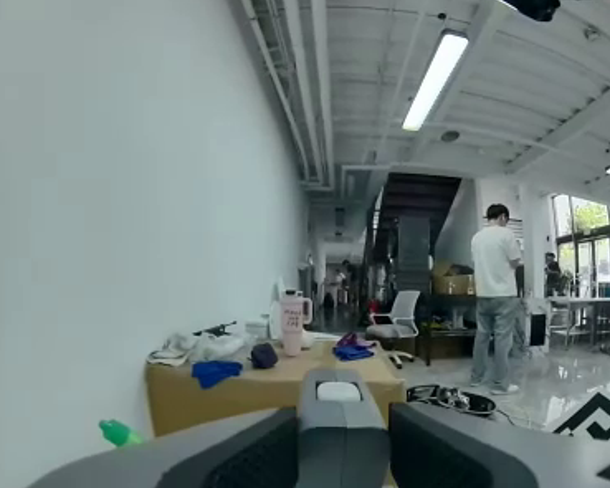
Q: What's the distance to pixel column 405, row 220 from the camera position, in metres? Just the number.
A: 3.499
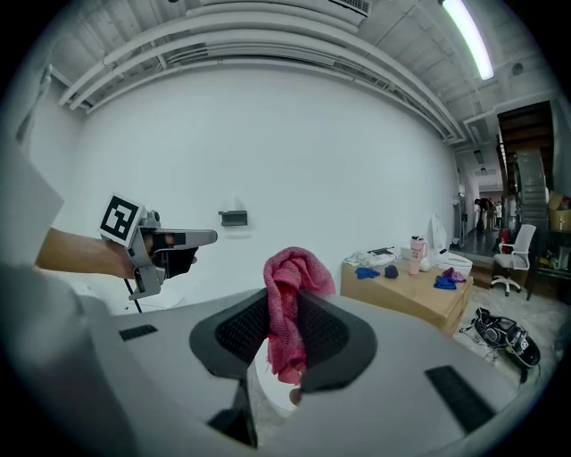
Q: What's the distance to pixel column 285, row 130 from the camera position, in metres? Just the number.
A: 0.852
